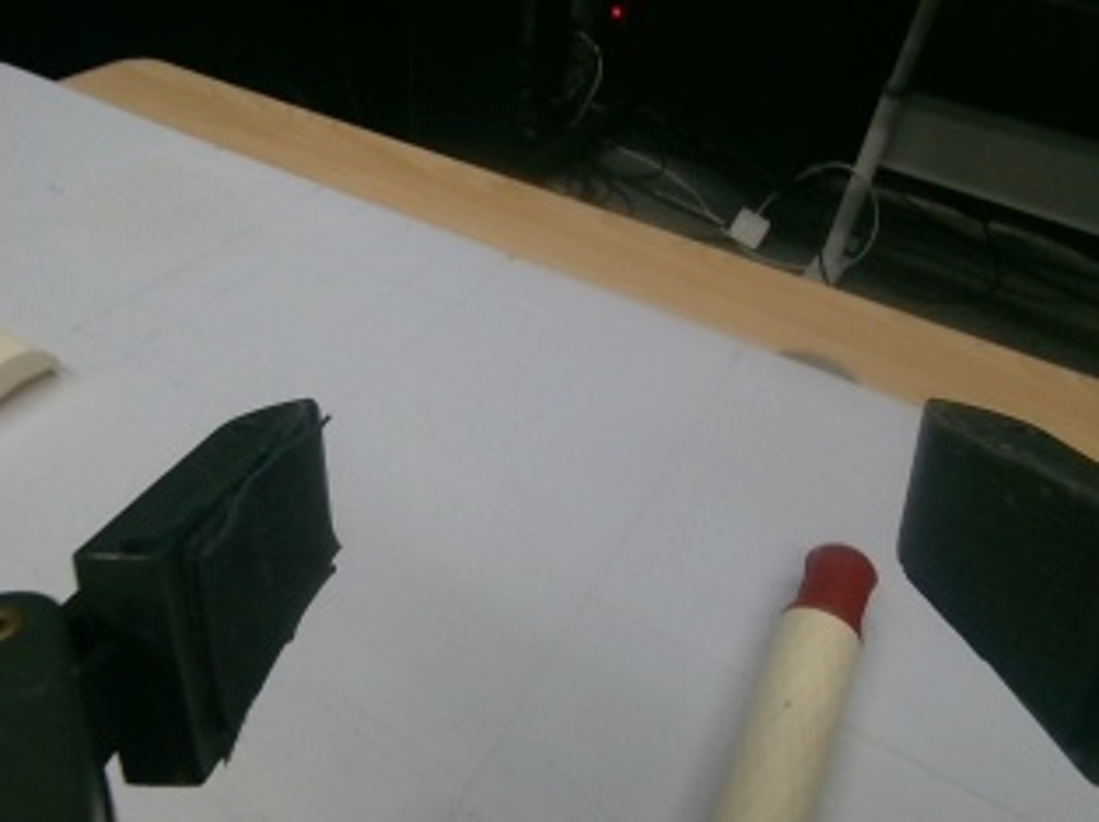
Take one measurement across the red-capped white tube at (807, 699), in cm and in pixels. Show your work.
True size ≈ 2.2 cm
Opposite edges: (761, 686), (842, 709)
Apparent size = √((842 - 761)² + (709 - 686)²) = 84 px
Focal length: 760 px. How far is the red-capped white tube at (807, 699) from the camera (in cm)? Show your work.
Depth = focal length · true size / apparent size = 760 · 2.2 / 84 = 19.9 cm
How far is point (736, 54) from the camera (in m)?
1.631
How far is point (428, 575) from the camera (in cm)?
24.2
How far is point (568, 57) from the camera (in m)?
1.745
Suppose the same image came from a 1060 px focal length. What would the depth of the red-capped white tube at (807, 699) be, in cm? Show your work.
Depth = focal length · true size / apparent size = 1060 · 2.2 / 84 = 27.8 cm
